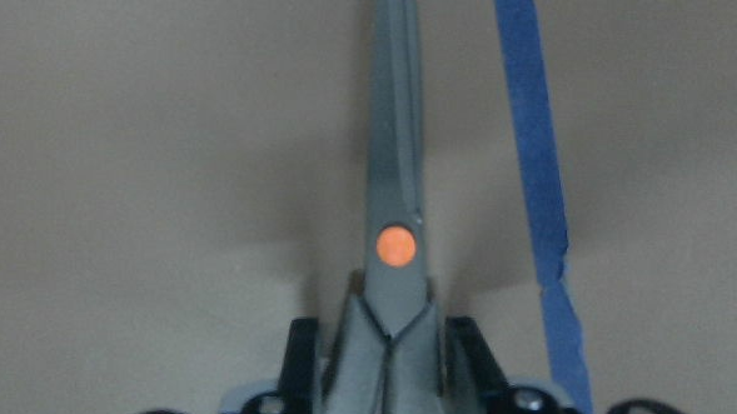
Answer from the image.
### what's the in-plane offset to the blade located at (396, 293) from the tool tip's line
Go 0.00 m to the right and 0.02 m up.

